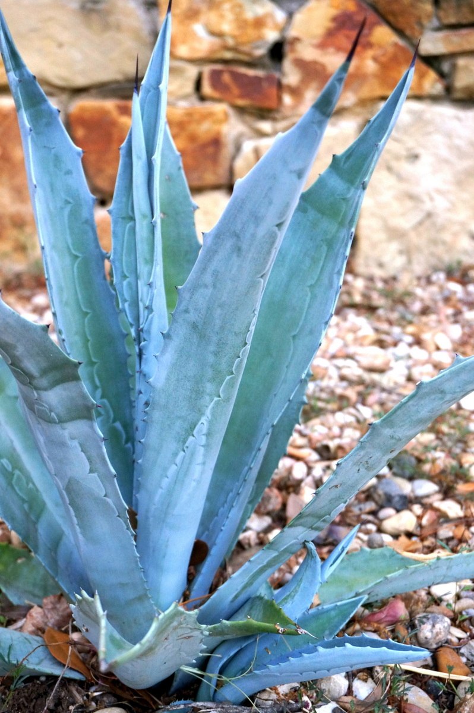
depth of pixel (x=298, y=589) - 1120 millimetres.
the dry brown leaf at (x=65, y=651) depth - 1203 millimetres.
the young agave leaf at (x=211, y=352) depth from viewpoint - 1052 millimetres.
depth at pixel (x=314, y=470) - 1573 millimetres.
camera range to pixel (x=70, y=232) - 1207 millimetres.
